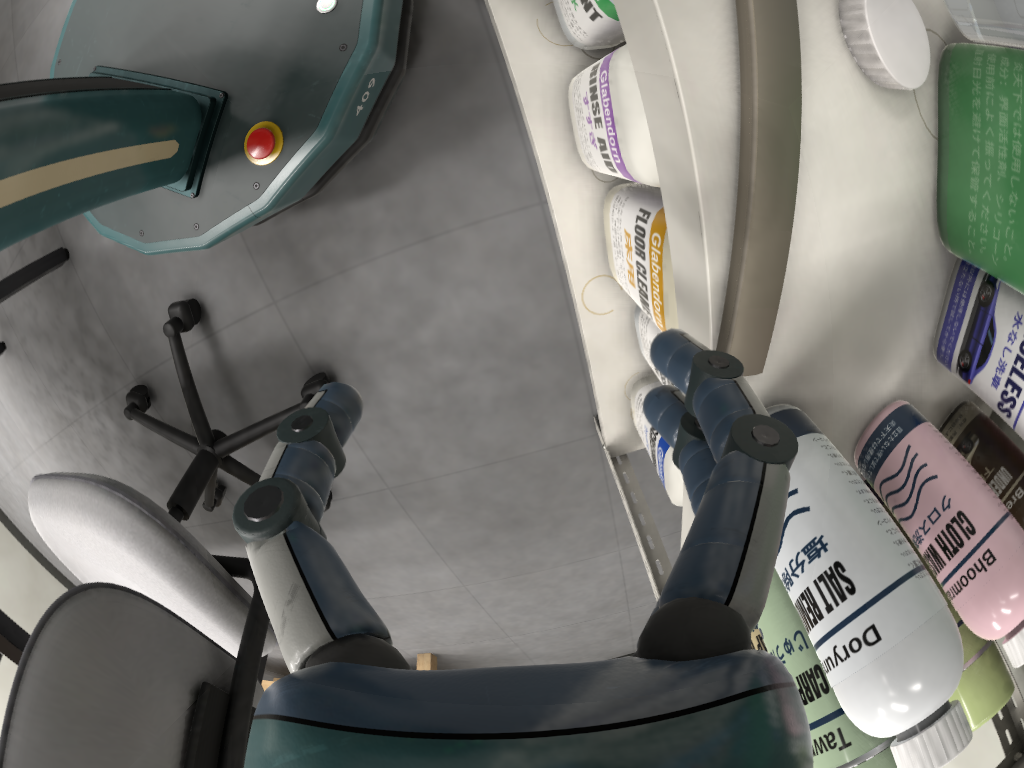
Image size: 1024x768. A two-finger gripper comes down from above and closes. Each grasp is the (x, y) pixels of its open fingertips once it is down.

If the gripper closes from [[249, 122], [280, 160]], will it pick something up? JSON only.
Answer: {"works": true}

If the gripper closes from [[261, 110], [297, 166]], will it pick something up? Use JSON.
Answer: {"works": false, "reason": "slips"}

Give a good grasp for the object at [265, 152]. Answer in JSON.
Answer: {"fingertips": [[261, 170], [263, 116]]}

